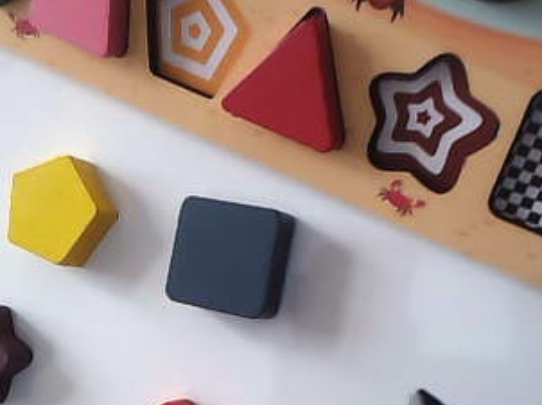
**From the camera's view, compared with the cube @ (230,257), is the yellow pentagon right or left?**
left

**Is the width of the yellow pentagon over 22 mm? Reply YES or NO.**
YES

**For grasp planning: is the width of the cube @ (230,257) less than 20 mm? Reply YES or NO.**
NO

